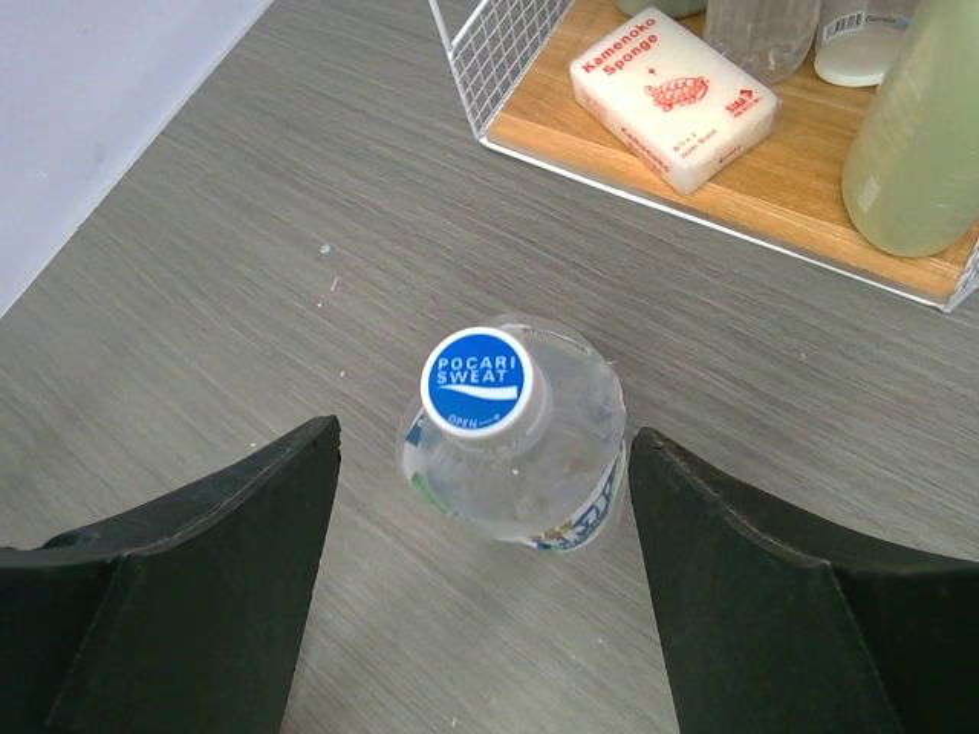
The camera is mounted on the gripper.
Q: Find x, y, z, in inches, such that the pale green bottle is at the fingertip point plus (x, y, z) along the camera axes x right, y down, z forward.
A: [7.3, -4.5, 4.1]
